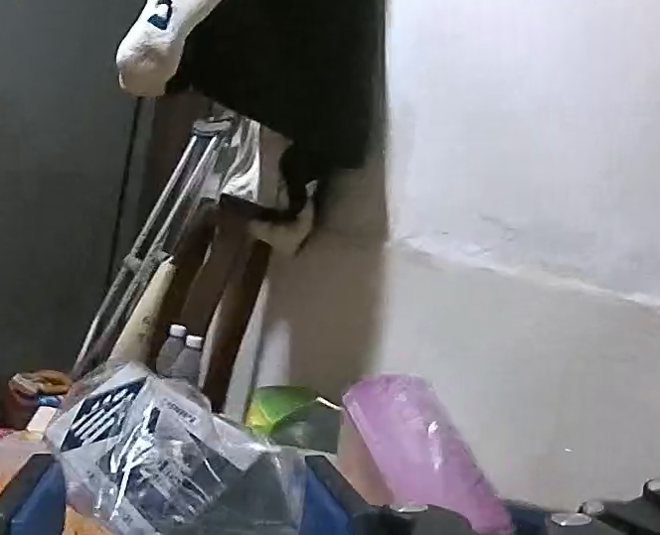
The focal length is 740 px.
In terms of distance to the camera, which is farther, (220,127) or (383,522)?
(220,127)

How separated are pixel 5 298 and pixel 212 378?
1.18 metres

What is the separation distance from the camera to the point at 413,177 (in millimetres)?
1240

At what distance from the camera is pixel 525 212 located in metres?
1.02

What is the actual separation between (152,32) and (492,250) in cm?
60.4

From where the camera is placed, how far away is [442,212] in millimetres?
1169

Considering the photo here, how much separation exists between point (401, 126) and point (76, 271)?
5.334 feet

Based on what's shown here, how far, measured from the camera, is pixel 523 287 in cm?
100.5

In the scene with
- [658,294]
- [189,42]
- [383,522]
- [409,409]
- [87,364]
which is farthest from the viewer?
[87,364]

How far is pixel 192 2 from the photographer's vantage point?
105.6cm

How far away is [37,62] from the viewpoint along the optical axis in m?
2.32

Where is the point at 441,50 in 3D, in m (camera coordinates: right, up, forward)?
(0.197, 0.363, 1.207)

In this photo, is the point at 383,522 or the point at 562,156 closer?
the point at 383,522

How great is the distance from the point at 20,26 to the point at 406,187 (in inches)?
66.07

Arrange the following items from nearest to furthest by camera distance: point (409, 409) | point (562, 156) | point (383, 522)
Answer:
point (383, 522), point (409, 409), point (562, 156)

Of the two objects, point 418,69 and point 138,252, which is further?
point 138,252

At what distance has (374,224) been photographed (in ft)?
4.31

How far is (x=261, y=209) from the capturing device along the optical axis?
4.577 feet

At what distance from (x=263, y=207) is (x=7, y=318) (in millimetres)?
1434

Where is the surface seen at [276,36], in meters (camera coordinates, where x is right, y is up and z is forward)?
(-0.080, 0.391, 1.213)

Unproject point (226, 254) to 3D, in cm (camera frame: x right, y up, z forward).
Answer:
(-23.3, 2.9, 166.0)

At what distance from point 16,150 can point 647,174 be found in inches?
82.50

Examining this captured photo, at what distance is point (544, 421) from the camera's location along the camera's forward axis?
94.0 cm
